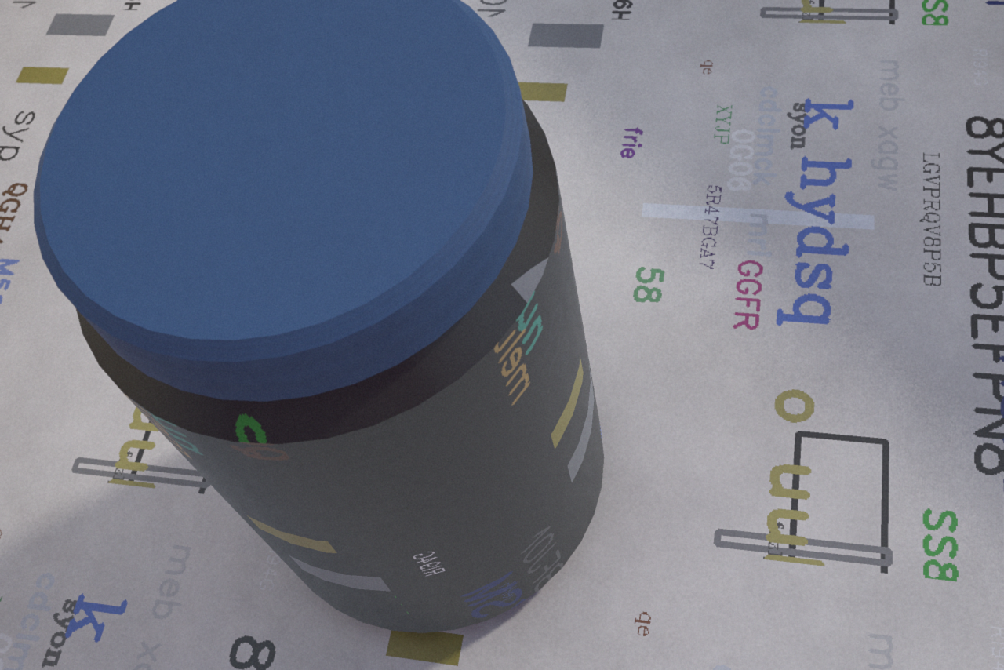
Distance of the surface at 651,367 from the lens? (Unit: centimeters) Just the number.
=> 26.7
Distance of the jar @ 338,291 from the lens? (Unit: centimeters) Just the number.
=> 14.3
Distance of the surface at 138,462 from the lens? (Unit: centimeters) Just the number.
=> 27.5
